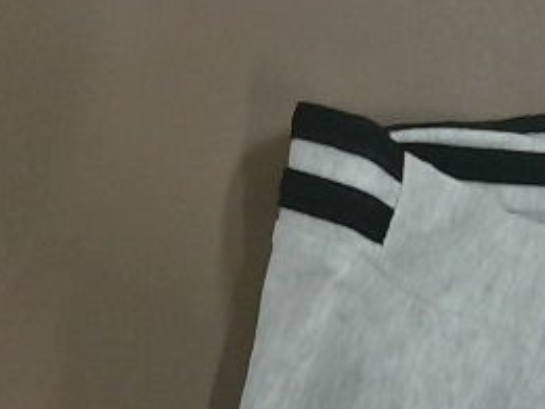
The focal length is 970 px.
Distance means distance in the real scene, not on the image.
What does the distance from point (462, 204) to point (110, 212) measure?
109mm

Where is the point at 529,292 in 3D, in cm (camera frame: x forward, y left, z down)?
(30.2, -8.0, 2.7)

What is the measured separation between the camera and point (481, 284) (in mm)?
300

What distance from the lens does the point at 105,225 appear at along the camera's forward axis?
28.2 centimetres

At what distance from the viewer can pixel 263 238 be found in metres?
0.293

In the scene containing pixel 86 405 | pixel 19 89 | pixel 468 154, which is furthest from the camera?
pixel 468 154

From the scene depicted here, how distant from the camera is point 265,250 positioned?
292 mm

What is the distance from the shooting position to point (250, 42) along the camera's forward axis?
311 mm

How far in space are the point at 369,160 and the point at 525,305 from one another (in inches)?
2.69

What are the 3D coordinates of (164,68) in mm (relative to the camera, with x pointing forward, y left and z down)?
(301, 33, -42)

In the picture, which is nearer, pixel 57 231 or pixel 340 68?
pixel 57 231

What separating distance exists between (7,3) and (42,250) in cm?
7.8

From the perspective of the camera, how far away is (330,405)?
11.04 inches

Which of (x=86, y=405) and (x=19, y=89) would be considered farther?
(x=19, y=89)

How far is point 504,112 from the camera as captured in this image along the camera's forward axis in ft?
1.075

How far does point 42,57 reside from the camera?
292 mm

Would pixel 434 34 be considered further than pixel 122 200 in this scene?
Yes

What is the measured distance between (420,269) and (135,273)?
0.086m

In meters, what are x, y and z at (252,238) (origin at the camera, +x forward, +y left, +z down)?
(0.292, 0.006, 0.010)

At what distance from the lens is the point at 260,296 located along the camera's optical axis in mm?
287

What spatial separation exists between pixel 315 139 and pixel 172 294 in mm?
60

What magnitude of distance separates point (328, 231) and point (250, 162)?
0.036 meters

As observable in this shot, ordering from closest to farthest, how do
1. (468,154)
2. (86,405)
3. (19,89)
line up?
(86,405), (19,89), (468,154)
